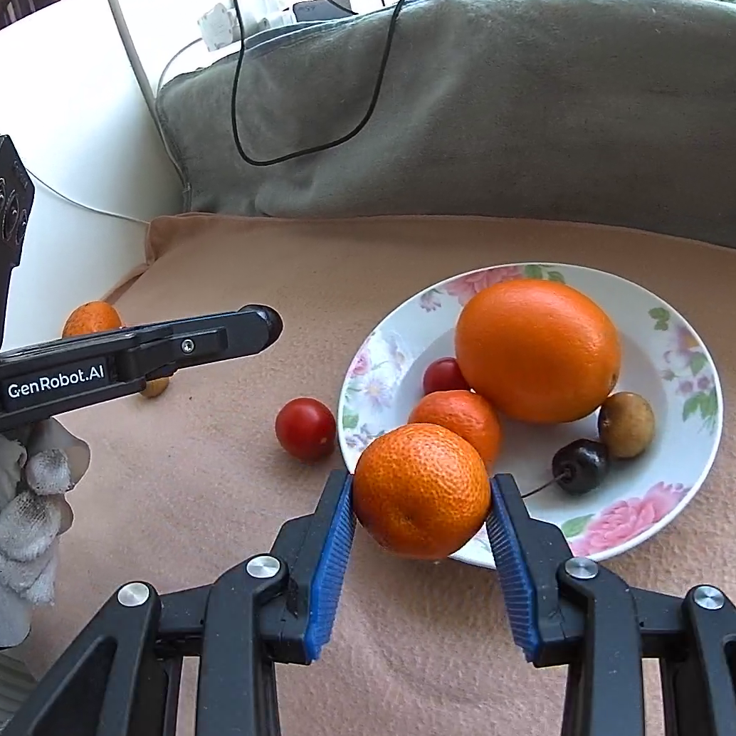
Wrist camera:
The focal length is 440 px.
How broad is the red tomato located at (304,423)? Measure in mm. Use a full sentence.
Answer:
The real-world width of the red tomato located at (304,423) is close to 34 mm.
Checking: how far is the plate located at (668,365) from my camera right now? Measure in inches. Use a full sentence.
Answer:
The plate located at (668,365) sits 7.4 in from the camera.
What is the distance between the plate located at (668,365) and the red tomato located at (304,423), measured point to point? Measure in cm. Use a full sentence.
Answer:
In the real scene, the plate located at (668,365) and the red tomato located at (304,423) are separated by 18.3 cm, point to point.
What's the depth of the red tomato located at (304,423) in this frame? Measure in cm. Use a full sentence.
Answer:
In this image, the depth of the red tomato located at (304,423) is roughly 21.4 cm.
